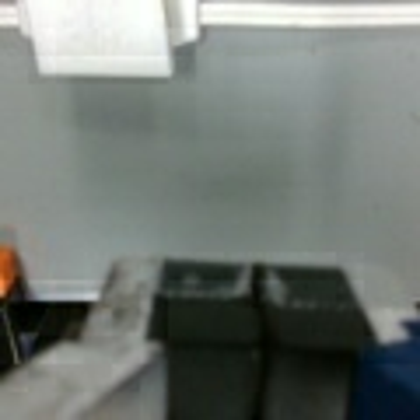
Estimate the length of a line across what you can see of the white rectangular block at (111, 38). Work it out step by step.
Real span ≈ 4.1 cm
Endpoints: (33, 38), (166, 38)
Span in pixels = 166 - 33 = 133 px
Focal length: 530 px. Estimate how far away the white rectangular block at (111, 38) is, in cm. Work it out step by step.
Distance from the camera = focal length * real span / span in pixels = 530 * 4.1 / 133 = 16.3 cm
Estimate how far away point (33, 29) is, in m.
0.164
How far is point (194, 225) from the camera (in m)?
0.219
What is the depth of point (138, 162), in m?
0.207
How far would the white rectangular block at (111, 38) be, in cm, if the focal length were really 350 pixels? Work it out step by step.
Distance from the camera = focal length * real span / span in pixels = 350 * 4.1 / 133 = 10.8 cm
